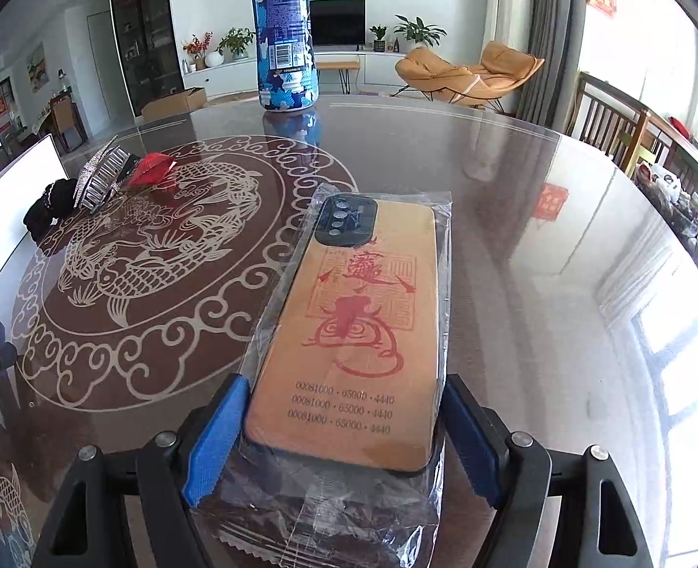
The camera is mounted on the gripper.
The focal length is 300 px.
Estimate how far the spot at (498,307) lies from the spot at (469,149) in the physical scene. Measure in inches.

Going straight from the spot at (469,149) to the spot at (498,307) covers 8.7 inches.

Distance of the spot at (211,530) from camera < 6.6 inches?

yes

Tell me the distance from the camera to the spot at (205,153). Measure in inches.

The spot at (205,153) appears at a camera distance of 11.3 inches.

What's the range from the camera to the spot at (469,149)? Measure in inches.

Along the camera's viewing axis, the spot at (469,149) is 11.4 inches out.

